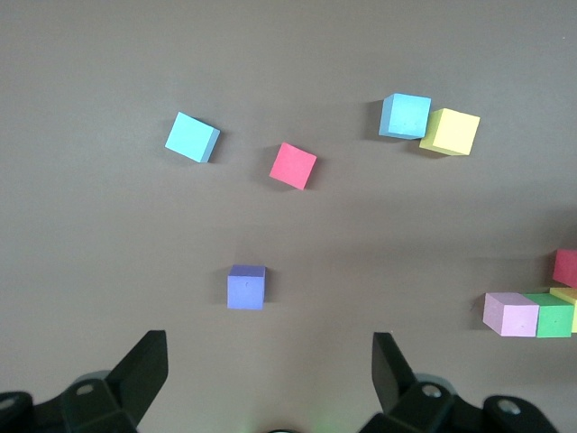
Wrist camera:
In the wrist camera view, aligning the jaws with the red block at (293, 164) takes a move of 1.3 cm right and 11.6 cm up.
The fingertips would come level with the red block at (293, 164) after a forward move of 40.5 cm.
